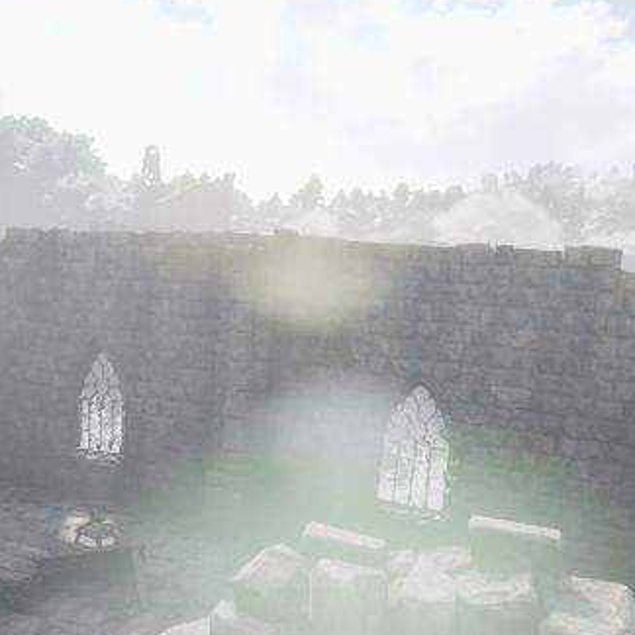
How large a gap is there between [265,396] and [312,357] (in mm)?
1408

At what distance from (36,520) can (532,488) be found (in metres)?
11.2

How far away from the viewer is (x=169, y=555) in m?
12.9

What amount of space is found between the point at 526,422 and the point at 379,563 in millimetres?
9256

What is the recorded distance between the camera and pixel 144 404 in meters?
15.7

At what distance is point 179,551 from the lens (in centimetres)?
1314

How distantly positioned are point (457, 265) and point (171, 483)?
8.73 m

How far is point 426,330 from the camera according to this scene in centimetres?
1332

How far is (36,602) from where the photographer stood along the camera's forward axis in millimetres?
10660

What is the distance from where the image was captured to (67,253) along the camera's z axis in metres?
16.2

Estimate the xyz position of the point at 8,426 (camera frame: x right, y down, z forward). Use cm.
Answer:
(-837, 301, 1704)

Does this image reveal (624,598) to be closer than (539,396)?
Yes

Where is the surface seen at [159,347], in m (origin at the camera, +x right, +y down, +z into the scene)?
(-3.87, 0.80, 15.47)

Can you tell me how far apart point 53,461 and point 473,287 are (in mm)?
11762

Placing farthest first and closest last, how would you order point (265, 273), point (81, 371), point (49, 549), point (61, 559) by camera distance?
1. point (81, 371)
2. point (265, 273)
3. point (49, 549)
4. point (61, 559)

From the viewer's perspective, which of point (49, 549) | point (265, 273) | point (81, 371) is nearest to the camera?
point (49, 549)

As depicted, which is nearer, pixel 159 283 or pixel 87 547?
pixel 87 547

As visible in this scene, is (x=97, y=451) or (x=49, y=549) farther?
(x=97, y=451)

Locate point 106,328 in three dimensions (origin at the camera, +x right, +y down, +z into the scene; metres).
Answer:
(-5.30, 0.33, 15.91)

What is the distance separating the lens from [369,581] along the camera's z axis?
377cm

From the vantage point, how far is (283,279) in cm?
1435

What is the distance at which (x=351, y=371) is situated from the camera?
13.9 m

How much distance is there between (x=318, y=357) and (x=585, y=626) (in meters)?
10.8
